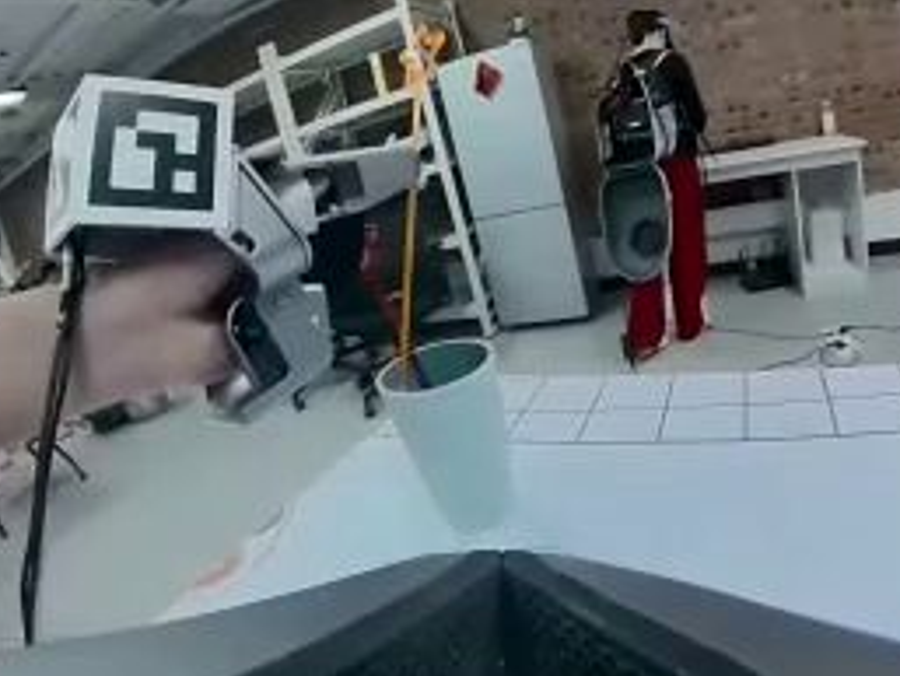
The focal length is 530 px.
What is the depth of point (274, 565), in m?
0.364
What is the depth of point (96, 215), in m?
0.174
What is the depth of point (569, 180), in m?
2.942
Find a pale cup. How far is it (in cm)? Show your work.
Position in the image: (446, 422)
Endpoints: (407, 445), (507, 429)
Size in pixels = √((507 − 407)² + (445 − 429)²) = 101 px
True size ≈ 6.7 cm
Depth = focal length × true size / size in pixels = 530 × 6.7 / 101 = 35.2 cm
